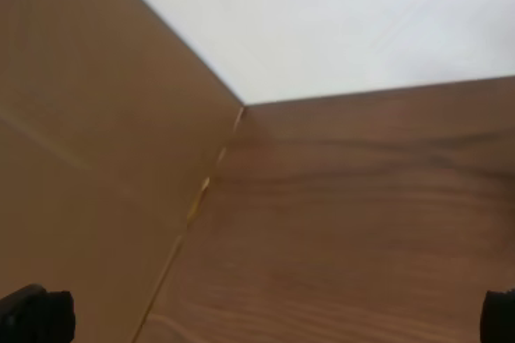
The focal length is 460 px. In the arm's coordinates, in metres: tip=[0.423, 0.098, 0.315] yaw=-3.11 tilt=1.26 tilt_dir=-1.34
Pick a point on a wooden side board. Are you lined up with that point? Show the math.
Wooden side board: pixel (405, 200)
Going straight down, the gripper lands: below the picture
Error right in the picture ≈ -0.036 m
Error up in the picture ≈ 0.242 m
Picture right, in the arm's axes = (cos(yaw), sin(yaw)) = (cos(-3.11), sin(-3.11)) = (-1.000, -0.032)
Picture up, in the arm's axes = (-sin(yaw), cos(yaw)) = (0.032, -1.000)
Move = error right × picture right + error up × picture up = -0.036 × (-1.000, -0.032) + 0.242 × (0.032, -1.000) = (0.044, -0.241) m
Goal = tip + move = (0.423, 0.098) + (0.044, -0.241) = (0.467, -0.143) m
Distance to move = √(0.044² + (-0.241)²) = 0.245 m
Lined up (within 0.02 m)? 0.245 ≥ 0.02, so no
